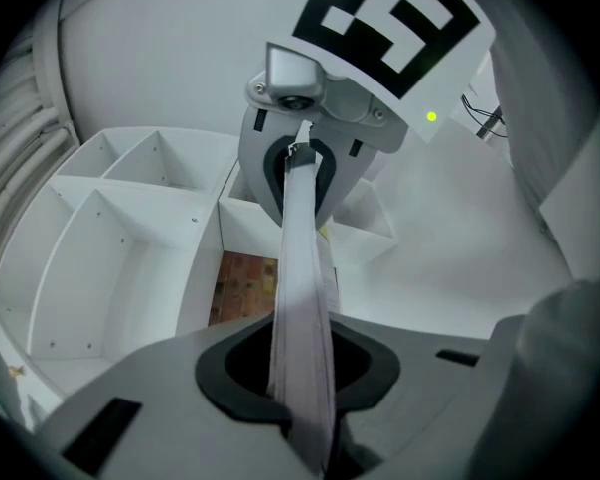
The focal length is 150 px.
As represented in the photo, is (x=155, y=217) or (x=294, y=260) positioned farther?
(x=155, y=217)

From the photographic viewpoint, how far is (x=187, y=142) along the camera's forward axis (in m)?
0.371

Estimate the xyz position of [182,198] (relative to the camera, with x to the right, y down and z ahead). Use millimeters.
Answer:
(-228, -82, 238)

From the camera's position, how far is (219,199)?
0.266 m

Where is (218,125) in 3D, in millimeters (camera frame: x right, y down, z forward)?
(-415, -592, 597)

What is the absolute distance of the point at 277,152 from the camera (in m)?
0.095

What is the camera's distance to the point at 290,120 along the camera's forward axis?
0.078 meters

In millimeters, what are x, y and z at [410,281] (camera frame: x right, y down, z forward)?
(290, 108, 336)

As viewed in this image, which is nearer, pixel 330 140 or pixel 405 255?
pixel 330 140

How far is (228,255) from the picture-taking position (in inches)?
20.51

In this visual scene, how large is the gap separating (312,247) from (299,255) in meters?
0.011

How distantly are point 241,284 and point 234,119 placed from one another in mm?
772

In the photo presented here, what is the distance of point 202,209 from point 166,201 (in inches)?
3.16

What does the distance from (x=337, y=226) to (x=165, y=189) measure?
1.255 feet

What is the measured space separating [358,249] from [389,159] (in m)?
0.382

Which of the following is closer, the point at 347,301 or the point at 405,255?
the point at 405,255

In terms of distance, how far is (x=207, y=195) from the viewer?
0.848 feet

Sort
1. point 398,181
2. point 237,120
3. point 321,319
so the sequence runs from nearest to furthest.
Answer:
1. point 321,319
2. point 398,181
3. point 237,120

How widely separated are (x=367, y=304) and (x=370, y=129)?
503mm

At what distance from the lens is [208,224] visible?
24.0cm

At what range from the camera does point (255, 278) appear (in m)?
0.520

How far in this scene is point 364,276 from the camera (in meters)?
0.508

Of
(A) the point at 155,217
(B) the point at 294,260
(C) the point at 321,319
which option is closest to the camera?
(C) the point at 321,319
